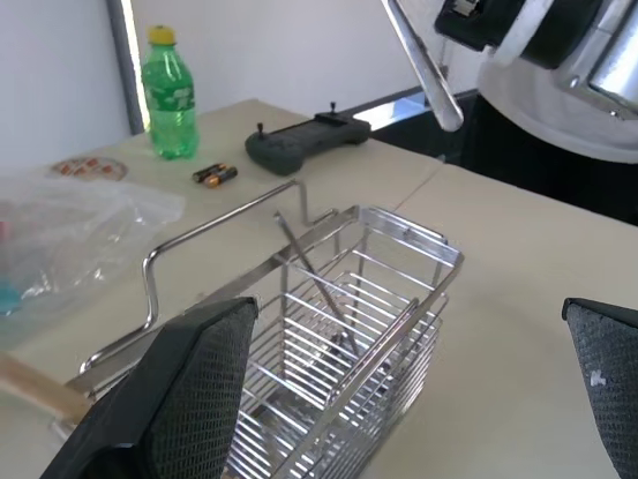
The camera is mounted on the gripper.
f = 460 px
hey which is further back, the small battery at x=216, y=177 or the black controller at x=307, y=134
That's the black controller.

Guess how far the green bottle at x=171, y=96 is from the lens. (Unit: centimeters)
Its depth is about 57.5 centimeters.

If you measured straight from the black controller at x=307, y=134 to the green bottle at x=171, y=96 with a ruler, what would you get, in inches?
Looks like 7.5 inches.

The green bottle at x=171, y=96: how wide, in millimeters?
I'd put it at 58 millimeters.

